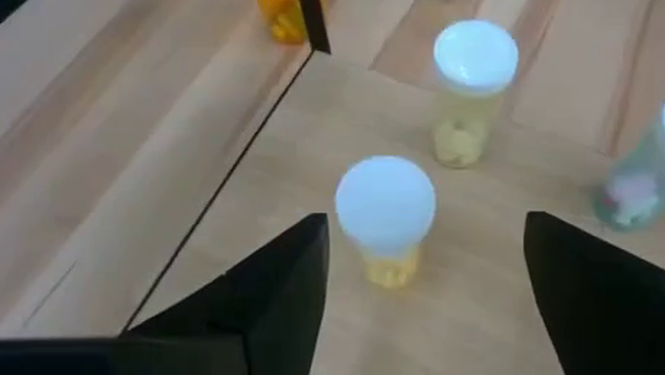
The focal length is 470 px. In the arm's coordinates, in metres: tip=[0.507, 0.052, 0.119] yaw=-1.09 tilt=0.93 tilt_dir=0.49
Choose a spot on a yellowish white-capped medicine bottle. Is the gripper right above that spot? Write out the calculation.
Yellowish white-capped medicine bottle: pixel (385, 222)
Going straight down, the gripper lands at: (425, 316)
Gap right in the image ≈ -0.012 m
Gap up in the image ≈ 0.009 m
Image right, in the arm's axes = (cos(yaw), sin(yaw)) = (cos(-1.09), sin(-1.09)) = (0.462, -0.887)
Image up, in the arm's axes = (-sin(yaw), cos(yaw)) = (0.887, 0.462)
Move = gap right * image right + gap up * image up = -0.012 * (0.462, -0.887) + 0.009 * (0.887, 0.462) = (0.002, 0.015) m
Goal = tip + move = (0.507, 0.052) + (0.002, 0.015) = (0.509, 0.067) m
Distance to move = sqrt(0.002^2 + 0.015^2) = 0.015 m
Lined up (within 0.02 m)? 0.015 < 0.02, so yes
